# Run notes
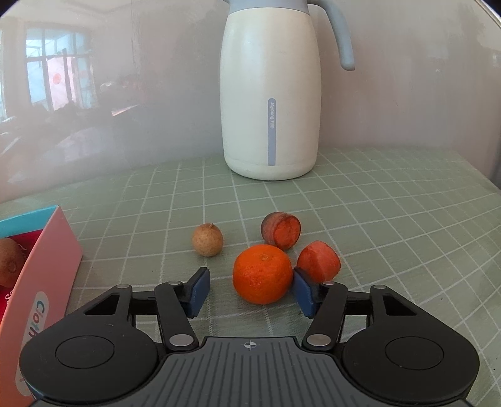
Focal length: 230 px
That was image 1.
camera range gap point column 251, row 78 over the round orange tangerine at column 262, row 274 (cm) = 9.0
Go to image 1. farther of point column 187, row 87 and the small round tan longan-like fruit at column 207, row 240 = point column 187, row 87
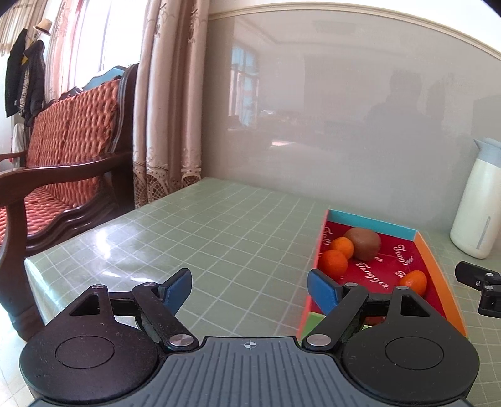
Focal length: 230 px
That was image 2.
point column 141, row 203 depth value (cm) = 67.1
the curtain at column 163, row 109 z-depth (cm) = 57.3
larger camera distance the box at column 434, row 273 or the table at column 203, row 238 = table
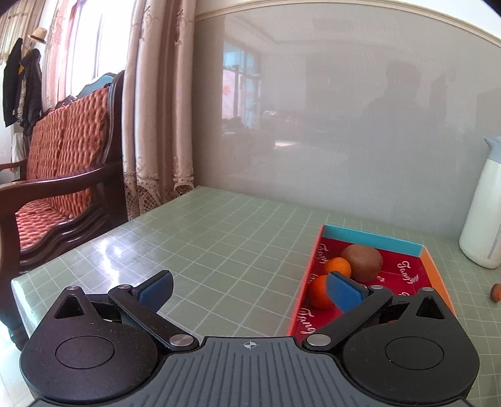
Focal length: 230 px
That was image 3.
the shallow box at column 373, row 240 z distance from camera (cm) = 30.5
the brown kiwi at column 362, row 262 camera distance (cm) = 27.8
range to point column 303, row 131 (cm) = 52.3
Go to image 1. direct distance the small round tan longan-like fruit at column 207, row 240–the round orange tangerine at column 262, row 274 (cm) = 6.3
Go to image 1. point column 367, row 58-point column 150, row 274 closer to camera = point column 150, row 274
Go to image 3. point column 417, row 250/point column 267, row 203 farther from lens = point column 267, row 203
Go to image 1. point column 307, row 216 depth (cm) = 22.8
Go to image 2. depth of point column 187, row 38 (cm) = 52.2
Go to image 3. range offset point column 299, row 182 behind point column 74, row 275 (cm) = 31.0
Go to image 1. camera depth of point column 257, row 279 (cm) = 13.0
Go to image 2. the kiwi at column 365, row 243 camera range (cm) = 31.8
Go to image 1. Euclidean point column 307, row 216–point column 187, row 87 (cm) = 27.0
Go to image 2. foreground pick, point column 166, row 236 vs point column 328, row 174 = point column 166, row 236
